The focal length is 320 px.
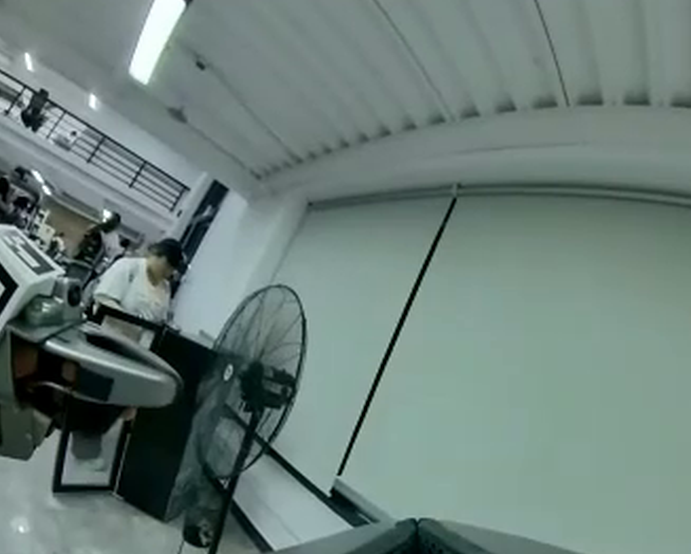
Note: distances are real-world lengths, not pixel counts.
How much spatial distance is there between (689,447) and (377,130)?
106.53 inches

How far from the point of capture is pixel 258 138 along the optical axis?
3338 mm

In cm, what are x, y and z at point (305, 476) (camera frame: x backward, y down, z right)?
(-176.1, 120.8, -30.1)

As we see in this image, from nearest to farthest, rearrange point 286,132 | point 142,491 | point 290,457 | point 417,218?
1. point 142,491
2. point 290,457
3. point 417,218
4. point 286,132

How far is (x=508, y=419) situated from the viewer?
114.2 centimetres

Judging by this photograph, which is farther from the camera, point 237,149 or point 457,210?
point 237,149

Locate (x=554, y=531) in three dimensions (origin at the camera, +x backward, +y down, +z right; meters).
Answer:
(-0.773, 0.928, 0.762)

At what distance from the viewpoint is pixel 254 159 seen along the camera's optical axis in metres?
3.779

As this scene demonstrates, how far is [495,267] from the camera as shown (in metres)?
1.590

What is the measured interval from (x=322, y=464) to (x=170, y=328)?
46.08 inches

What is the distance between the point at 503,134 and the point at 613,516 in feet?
6.477

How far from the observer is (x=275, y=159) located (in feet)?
11.827

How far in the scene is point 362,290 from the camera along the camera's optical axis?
7.271ft

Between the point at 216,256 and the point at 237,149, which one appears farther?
the point at 216,256

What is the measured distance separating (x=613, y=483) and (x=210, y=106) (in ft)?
13.297

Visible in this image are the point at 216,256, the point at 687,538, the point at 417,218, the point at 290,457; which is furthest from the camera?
the point at 216,256

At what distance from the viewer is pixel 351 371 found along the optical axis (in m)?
1.911

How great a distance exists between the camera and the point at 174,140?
3569mm

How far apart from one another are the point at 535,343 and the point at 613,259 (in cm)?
55.5

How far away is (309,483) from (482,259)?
1770 mm

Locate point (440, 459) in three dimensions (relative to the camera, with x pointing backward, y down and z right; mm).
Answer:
(-1251, 825, 415)

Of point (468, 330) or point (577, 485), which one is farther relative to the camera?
point (468, 330)

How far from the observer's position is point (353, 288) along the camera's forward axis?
228.7cm
